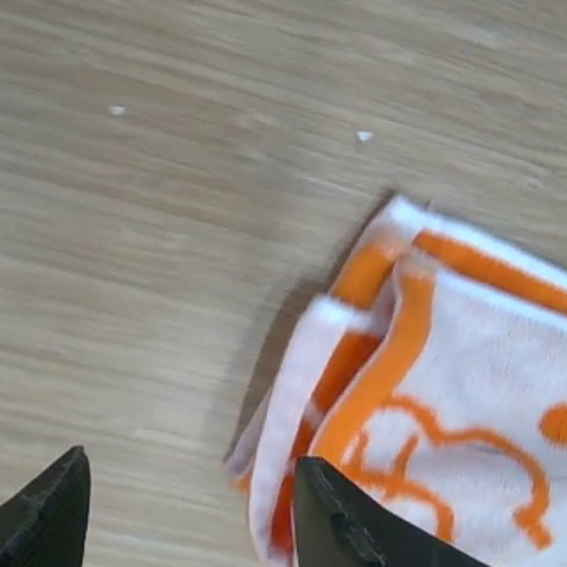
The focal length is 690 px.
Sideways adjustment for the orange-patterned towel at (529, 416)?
It's 5.1 in right.
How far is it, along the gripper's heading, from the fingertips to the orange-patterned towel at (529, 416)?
Around 3.2 in forward.
